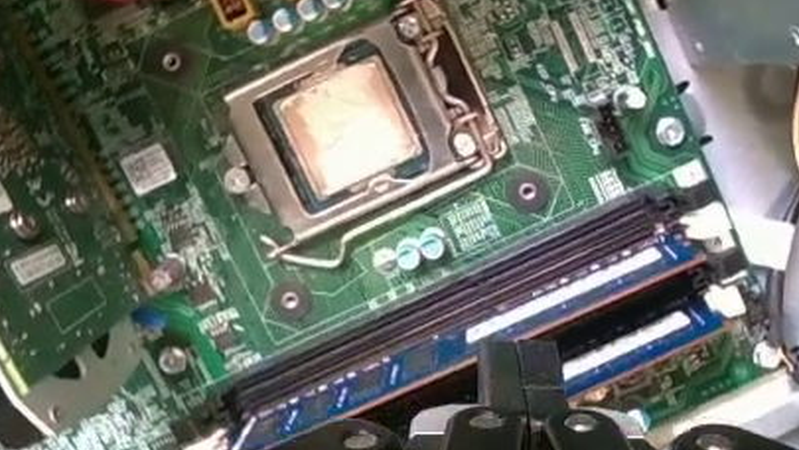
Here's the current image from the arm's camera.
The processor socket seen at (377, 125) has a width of 0.068 m.
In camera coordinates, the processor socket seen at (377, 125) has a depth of 0.214 m.
